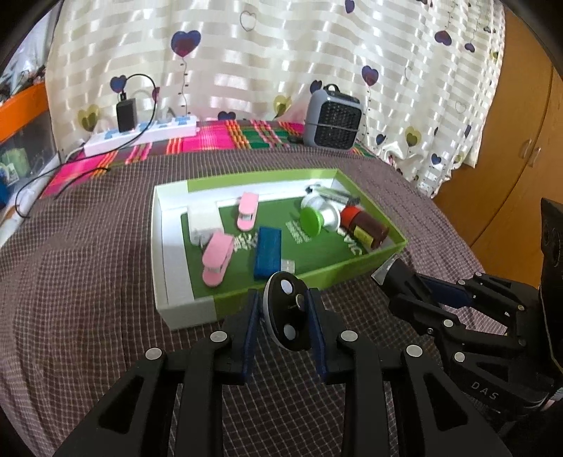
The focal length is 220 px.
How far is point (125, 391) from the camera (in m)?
0.04
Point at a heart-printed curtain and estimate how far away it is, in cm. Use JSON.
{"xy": [281, 52], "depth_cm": 36.2}
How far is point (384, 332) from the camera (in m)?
0.17
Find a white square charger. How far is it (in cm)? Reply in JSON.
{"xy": [203, 223], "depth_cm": 19.1}
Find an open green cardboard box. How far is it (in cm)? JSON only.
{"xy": [366, 266], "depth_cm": 19.9}
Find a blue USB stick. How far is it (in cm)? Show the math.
Pixel: (268, 255)
Endpoints: (255, 253), (281, 253)
Size in pixels = 281 - 255 = 26 px
Physical size ~ 2.3 cm
Depth = focal length * physical size / size in pixels = 220 * 2.3 / 26 = 19.5 cm
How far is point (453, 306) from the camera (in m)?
0.12
